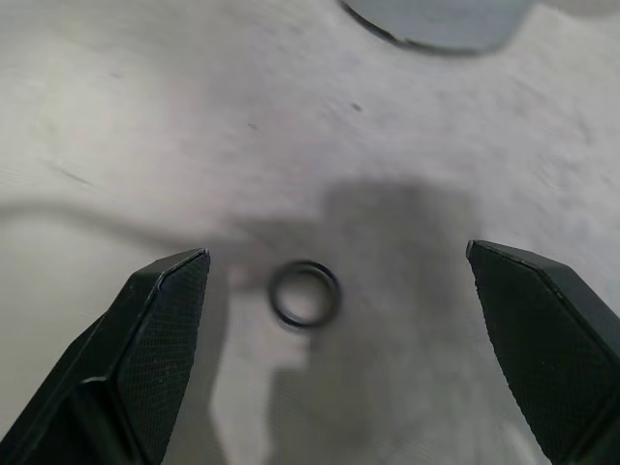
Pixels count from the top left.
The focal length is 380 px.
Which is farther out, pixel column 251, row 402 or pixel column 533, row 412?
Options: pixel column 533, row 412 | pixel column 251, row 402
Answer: pixel column 251, row 402
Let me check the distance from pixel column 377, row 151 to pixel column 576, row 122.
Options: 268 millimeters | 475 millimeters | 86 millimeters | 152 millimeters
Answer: 86 millimeters
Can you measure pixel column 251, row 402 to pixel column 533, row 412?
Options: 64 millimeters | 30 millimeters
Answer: 64 millimeters
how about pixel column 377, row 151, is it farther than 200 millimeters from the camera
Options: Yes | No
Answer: No
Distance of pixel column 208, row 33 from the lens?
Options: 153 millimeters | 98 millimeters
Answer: 153 millimeters
